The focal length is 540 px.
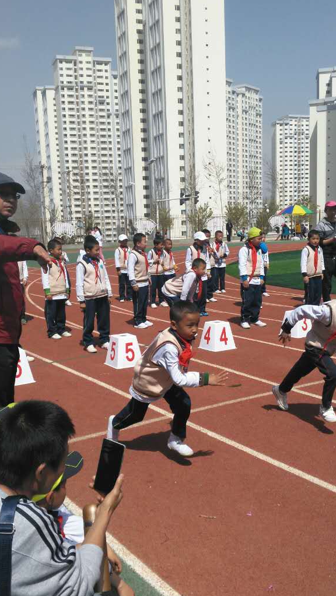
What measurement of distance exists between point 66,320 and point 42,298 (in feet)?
16.3

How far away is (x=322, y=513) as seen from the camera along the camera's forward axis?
3.90 meters

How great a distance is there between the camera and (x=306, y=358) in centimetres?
573

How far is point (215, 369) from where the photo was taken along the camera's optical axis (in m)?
8.14

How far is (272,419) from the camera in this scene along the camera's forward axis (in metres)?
5.90

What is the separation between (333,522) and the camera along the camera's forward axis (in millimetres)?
3772

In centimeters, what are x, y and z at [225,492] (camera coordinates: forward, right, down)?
(422, 45, 153)

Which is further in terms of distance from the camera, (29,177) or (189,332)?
(29,177)

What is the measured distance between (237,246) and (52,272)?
31.4 metres

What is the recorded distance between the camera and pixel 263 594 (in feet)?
9.92

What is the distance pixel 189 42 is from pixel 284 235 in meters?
44.8

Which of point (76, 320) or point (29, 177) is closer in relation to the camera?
point (76, 320)

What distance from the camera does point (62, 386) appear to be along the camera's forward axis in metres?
7.42

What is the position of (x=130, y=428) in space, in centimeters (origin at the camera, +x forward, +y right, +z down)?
(580, -41, 142)

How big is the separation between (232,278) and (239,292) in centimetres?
435

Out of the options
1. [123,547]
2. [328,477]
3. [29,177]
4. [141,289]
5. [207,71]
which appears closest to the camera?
[123,547]

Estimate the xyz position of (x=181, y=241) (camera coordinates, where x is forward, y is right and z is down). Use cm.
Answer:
(5181, 124, -537)

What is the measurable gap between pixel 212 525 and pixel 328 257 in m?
8.75

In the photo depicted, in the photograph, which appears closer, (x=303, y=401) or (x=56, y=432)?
(x=56, y=432)

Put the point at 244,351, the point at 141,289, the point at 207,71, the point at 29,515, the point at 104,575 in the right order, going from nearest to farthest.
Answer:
the point at 29,515 < the point at 104,575 < the point at 244,351 < the point at 141,289 < the point at 207,71

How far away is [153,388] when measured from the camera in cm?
463

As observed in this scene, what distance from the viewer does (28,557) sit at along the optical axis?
1.70 m

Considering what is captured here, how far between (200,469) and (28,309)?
11.9 metres
